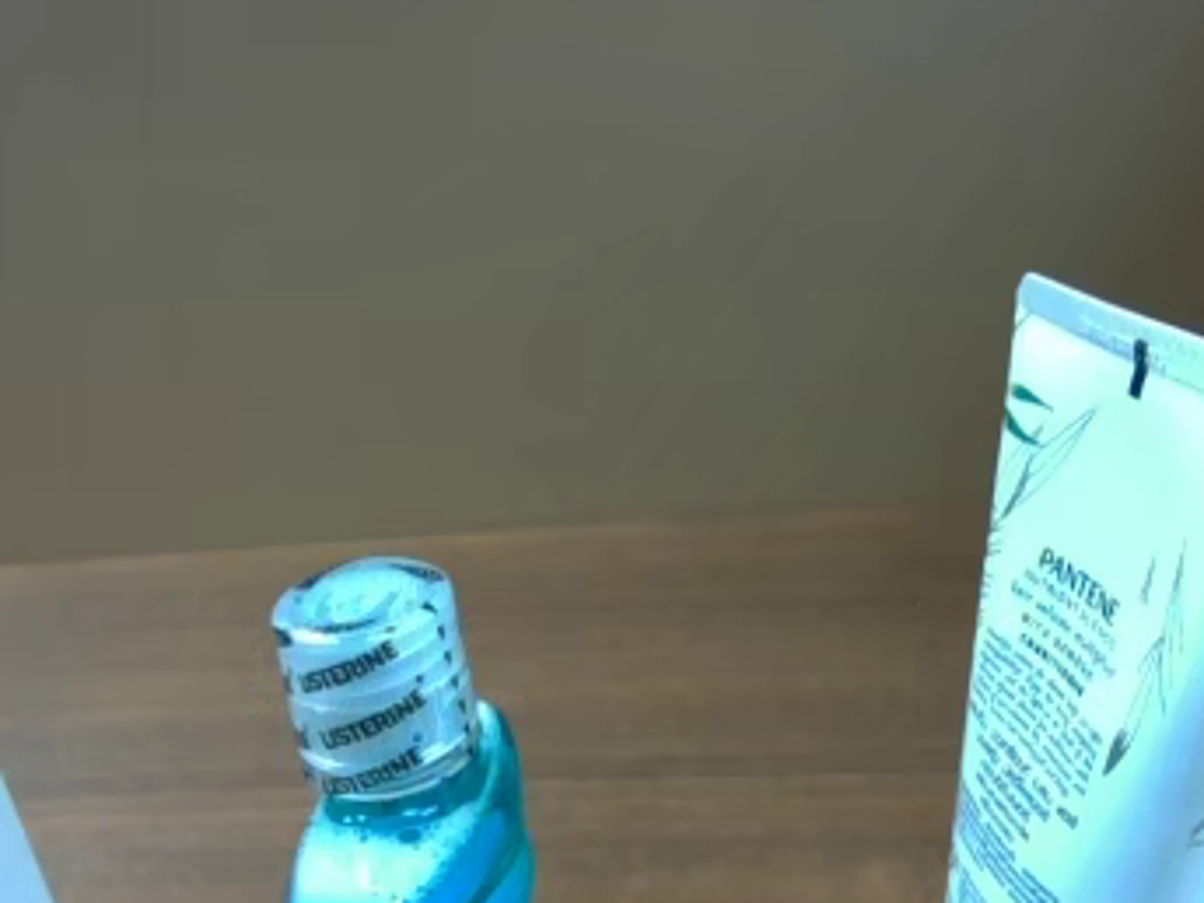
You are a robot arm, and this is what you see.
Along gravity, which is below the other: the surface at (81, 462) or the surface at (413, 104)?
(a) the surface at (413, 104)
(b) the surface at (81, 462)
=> (b)
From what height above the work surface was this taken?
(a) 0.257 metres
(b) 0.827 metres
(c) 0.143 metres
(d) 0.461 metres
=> (a)
